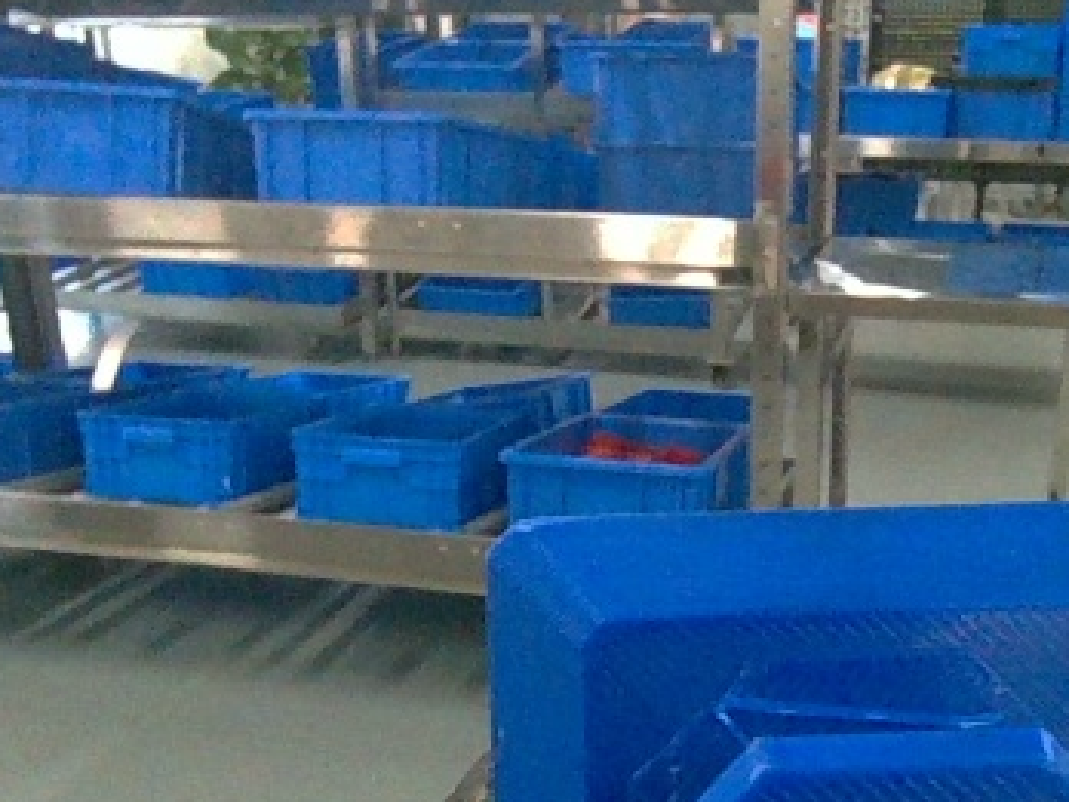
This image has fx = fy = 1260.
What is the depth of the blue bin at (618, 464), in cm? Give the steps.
Real span ~ 39.4 cm
Edge pixels: (508, 471), (741, 458)
Span in the image = sqrt((741 - 508)**2 + (471 - 458)**2) = 233 px
Depth = focal length * real span / span in the image = 1260 * 39.4 / 233 = 213.1 cm
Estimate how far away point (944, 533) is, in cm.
8.3
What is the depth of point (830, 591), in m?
0.076
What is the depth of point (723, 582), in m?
0.077
